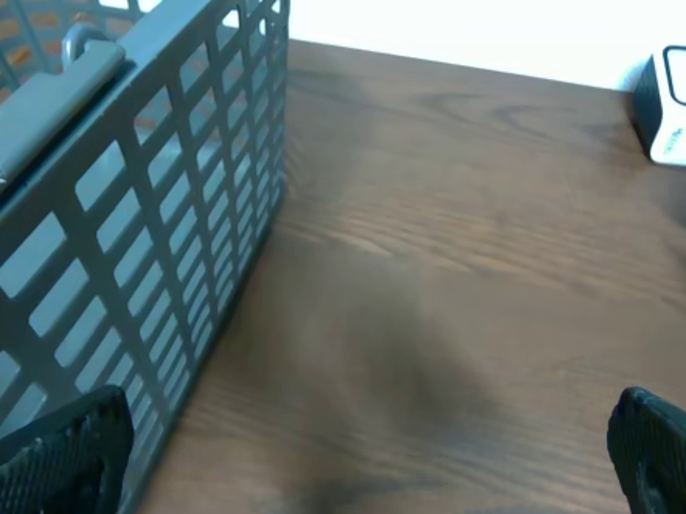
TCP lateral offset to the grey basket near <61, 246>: 0.094 meters left.
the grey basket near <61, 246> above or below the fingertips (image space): Above.
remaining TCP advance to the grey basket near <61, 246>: 0.067 meters.
